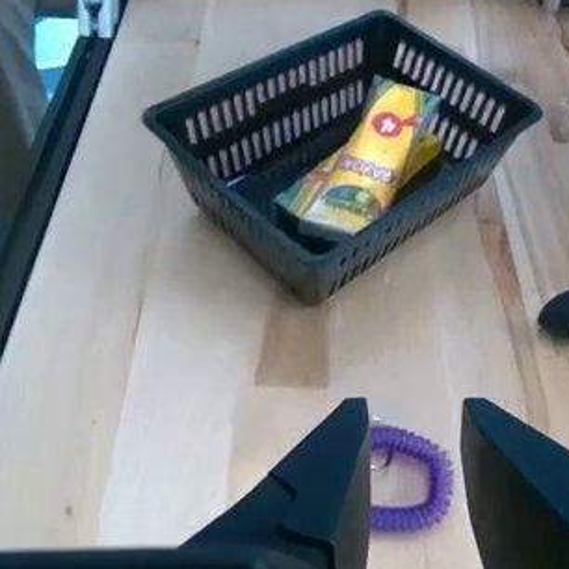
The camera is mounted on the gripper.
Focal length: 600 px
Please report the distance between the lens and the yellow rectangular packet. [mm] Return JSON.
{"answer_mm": 280}
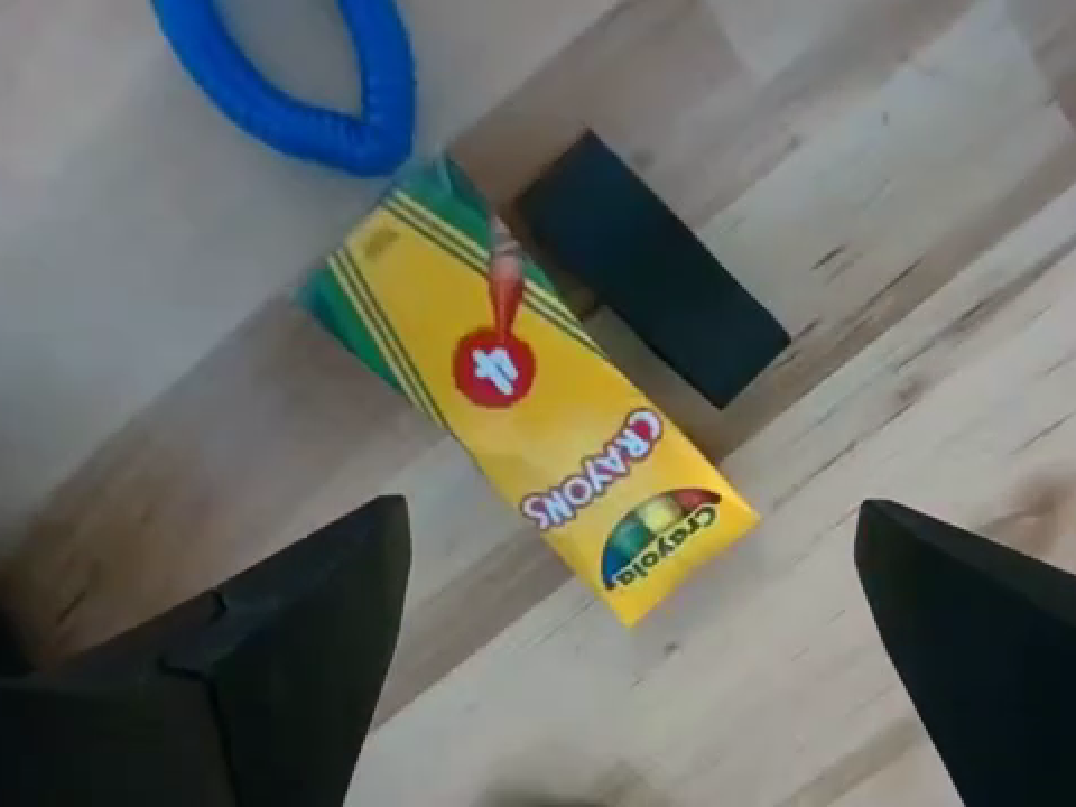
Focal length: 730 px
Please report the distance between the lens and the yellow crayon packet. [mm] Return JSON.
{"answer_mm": 137}
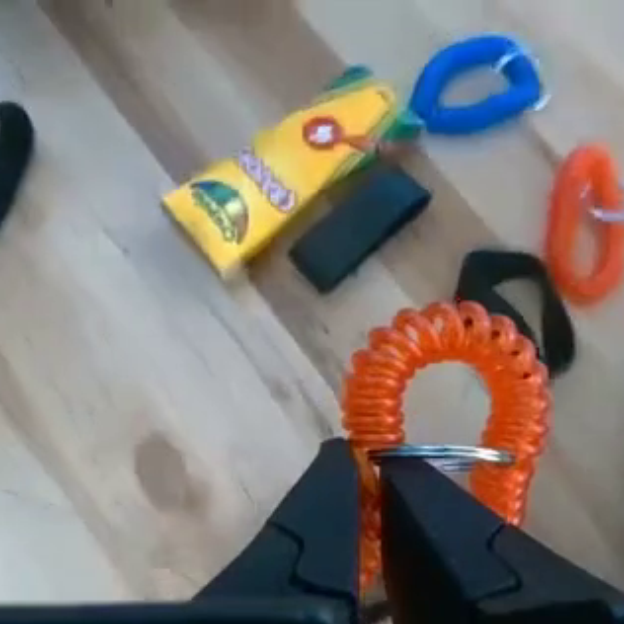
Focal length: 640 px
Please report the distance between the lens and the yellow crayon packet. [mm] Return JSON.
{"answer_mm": 231}
